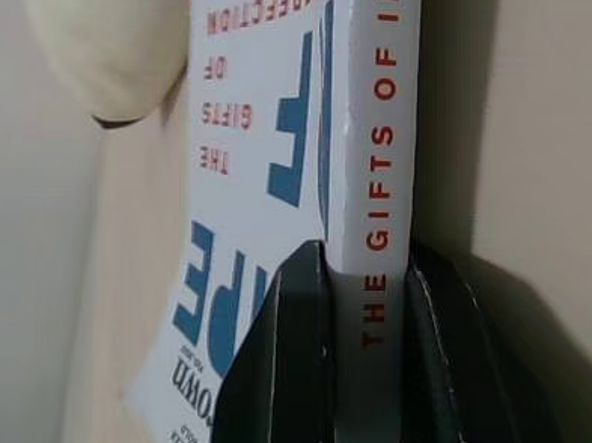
For this image, determine the depth of the spot at (541, 291). (in meters) A rough figure will do.

0.08

Compared to the spot at (518, 332), how much farther from the lens is the spot at (279, 199) (meters)? A rough figure will do.

0.05

need distance the spot at (279, 199) to the spot at (413, 20)
(in meters) A rough figure will do.

0.06

Distance of the spot at (546, 5) from camera < 0.066 m? Reply YES or NO.

NO

In this photo, does the spot at (413, 20) lie less than 0.05 m from the point the shot was taken from? Reply YES or NO.

NO

I want to know how far the spot at (252, 333) is from the camera. (in meters) A rough figure will do.

0.08

Distance between the spot at (541, 291) and the spot at (282, 270) please
(in meters) A rough figure will do.

0.04

